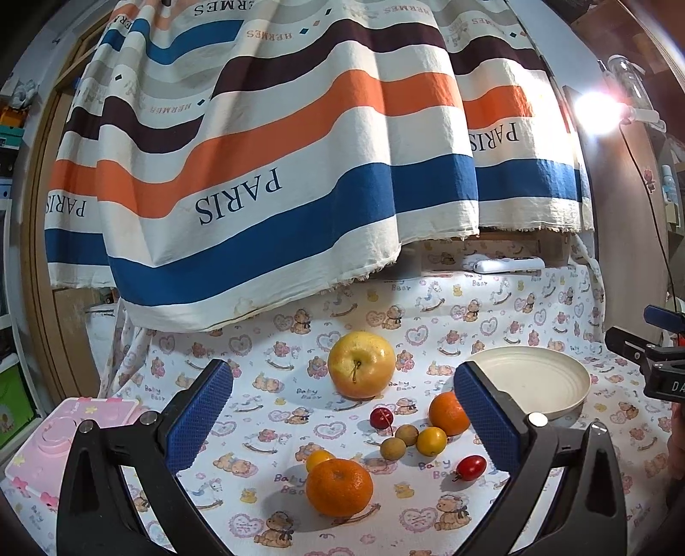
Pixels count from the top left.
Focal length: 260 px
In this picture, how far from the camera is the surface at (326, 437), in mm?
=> It's about 252 mm away.
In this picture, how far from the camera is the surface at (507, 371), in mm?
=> It's about 321 mm away.
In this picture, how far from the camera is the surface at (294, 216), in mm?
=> It's about 313 mm away.
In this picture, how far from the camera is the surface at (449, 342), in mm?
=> It's about 390 mm away.
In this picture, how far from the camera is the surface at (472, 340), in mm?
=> It's about 392 mm away.
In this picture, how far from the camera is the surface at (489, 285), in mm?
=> It's about 376 mm away.
